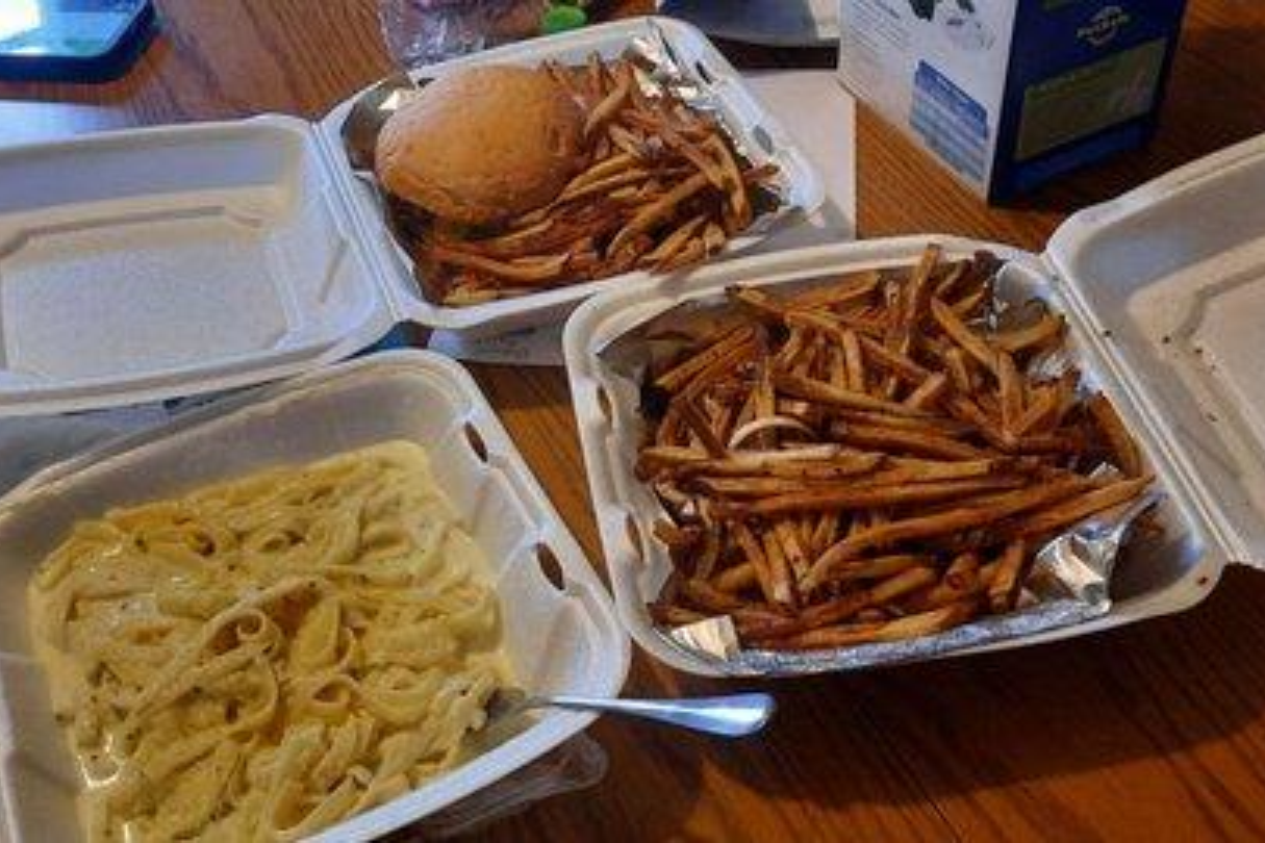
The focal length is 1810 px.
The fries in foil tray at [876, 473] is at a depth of 0.687 metres.
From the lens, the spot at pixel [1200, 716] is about 0.663 metres away.
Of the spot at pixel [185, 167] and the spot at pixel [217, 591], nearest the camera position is the spot at pixel [217, 591].
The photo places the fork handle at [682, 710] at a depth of 0.615 metres.
